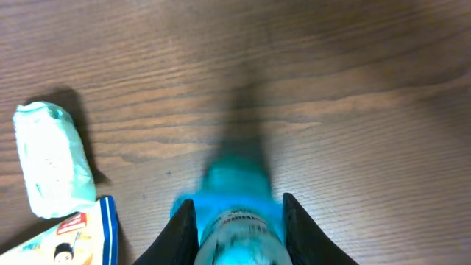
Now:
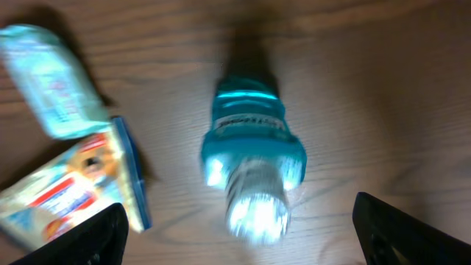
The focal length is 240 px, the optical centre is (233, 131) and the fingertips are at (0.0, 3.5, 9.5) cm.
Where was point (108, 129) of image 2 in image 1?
[92, 209]
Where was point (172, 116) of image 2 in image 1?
[164, 199]
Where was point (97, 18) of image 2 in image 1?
[109, 99]
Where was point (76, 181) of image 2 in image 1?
out of view
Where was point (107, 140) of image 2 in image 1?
[89, 222]
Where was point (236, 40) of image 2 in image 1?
[237, 122]
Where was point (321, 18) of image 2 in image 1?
[323, 104]
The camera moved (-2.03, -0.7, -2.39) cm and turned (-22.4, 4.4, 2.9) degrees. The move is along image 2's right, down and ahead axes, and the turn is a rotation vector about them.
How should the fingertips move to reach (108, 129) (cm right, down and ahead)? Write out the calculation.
Match in image 1: (92, 209)
Lens distortion: small
Corrected for the turn = (92, 209) rotated by (22.4, -4.4, -2.9) degrees = (76, 121)
Shift in x = 76 - 108 = -32 px
Pixels from centre = 76 - 233 = -157 px
Depth = (focal length * move right - pixels from centre * move ahead) / shift = (240 * (-2.03) - (-157) * (-2.39)) / (-32) = (-487.2 - 375.23) / (-32) = -862.43 / (-32) = 27.0 cm
Right of the camera = (x - centre x) * depth / focal length = (108 - 233) * 27.0 / 240 = -14.1 cm
Down from the camera = (y - centre y) * depth / focal length = (129 - 131) * 27.0 / 240 = -0.2 cm
Offset = (right, down, depth) - fingertips = (-14.1, -0.2, 27.0) - (0.0, 3.5, 9.5) = (-14.1, -3.7, 17.5) cm
Would closing now pinch that exact spot? no
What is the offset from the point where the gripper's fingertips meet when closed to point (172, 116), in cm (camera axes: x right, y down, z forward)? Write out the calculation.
Match in image 1: (164, 199)
Lens distortion: small
Corrected for the turn = (164, 199) rotated by (22.4, -4.4, -2.9) degrees = (147, 108)
Shift in x = 147 - 172 = -25 px
Pixels from centre = 147 - 233 = -86 px
Depth = (focal length * move right - pixels from centre * move ahead) / shift = (240 * (-2.03) - (-86) * (-2.39)) / (-25) = (-487.2 - 205.54) / (-25) = -692.74 / (-25) = 27.7 cm
Right of the camera = (x - centre x) * depth / focal length = (172 - 233) * 27.7 / 240 = -7.0 cm
Down from the camera = (y - centre y) * depth / focal length = (116 - 131) * 27.7 / 240 = -1.7 cm
Offset = (right, down, depth) - fingertips = (-7.0, -1.7, 27.7) - (0.0, 3.5, 9.5) = (-7.0, -5.2, 18.2) cm
Would closing now pinch that exact spot? no
